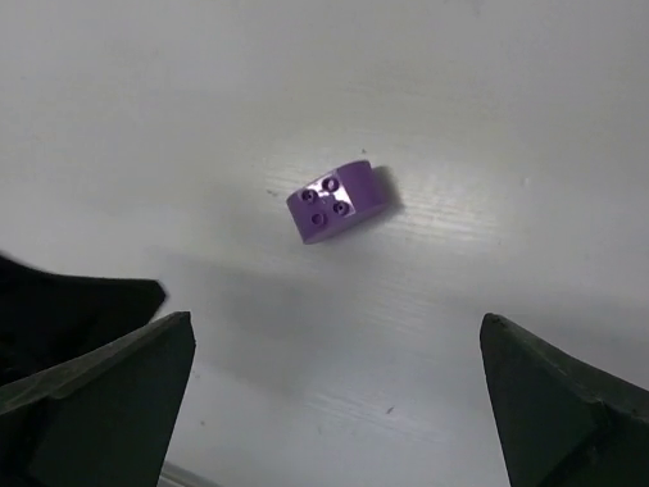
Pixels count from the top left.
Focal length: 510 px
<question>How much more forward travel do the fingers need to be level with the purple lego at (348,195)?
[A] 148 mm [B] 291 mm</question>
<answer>A</answer>
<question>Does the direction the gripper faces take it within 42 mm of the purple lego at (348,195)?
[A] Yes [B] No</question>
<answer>B</answer>
